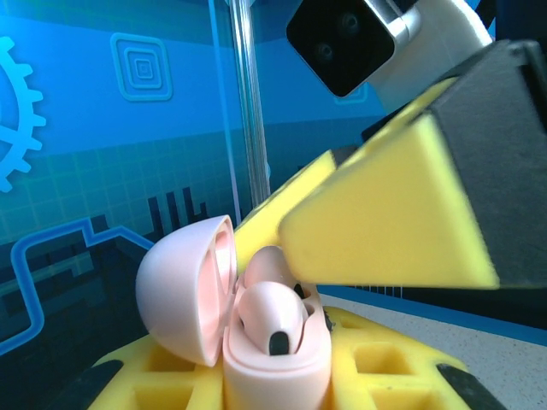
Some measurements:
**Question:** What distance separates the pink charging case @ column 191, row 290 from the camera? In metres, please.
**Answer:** 0.059 metres

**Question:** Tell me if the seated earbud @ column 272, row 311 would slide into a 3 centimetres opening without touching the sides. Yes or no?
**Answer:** Yes

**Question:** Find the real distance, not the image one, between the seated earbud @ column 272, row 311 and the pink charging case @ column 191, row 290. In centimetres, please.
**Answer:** 1.5 centimetres

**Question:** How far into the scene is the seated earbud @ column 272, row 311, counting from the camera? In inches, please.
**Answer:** 2.3 inches

